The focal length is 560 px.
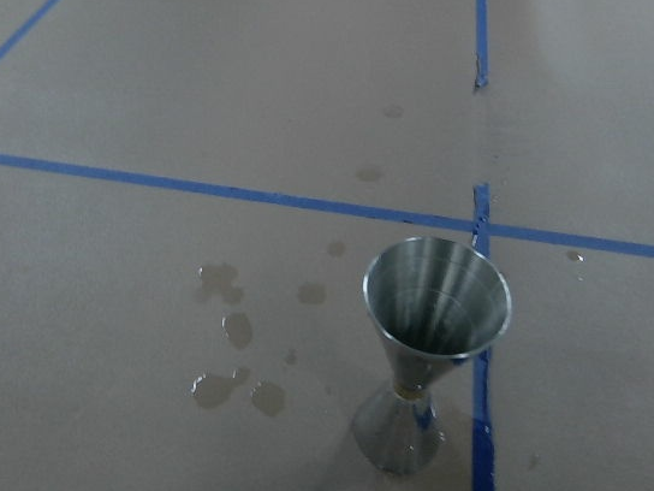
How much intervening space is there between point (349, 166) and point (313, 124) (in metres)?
0.054

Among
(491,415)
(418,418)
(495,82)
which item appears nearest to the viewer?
(418,418)

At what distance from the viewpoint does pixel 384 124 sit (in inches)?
16.73

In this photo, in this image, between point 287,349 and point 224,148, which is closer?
point 287,349

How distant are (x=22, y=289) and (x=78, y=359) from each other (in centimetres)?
6.4

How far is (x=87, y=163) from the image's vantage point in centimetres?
39.4

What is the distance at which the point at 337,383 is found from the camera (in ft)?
0.944

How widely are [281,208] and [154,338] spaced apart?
11.7cm

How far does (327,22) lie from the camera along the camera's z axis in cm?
51.9

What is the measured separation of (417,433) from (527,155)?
0.763ft

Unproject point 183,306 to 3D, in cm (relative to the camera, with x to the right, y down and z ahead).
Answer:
(-8.1, 3.4, 31.8)

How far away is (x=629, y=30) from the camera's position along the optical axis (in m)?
0.518

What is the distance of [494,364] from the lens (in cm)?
29.6

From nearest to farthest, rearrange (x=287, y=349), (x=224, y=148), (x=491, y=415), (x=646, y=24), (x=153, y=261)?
(x=491, y=415) < (x=287, y=349) < (x=153, y=261) < (x=224, y=148) < (x=646, y=24)

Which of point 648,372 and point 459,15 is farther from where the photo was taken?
point 459,15

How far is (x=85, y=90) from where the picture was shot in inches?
17.59

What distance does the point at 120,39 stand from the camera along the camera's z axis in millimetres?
496

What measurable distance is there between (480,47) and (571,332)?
11.52 inches

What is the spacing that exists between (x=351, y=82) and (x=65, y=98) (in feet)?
0.742

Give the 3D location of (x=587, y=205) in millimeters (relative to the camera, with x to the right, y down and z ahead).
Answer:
(175, -27, 372)

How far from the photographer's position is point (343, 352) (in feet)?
0.983

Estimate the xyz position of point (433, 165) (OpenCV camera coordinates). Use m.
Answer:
(0.076, -0.057, 0.396)

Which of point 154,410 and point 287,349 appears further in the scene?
point 287,349
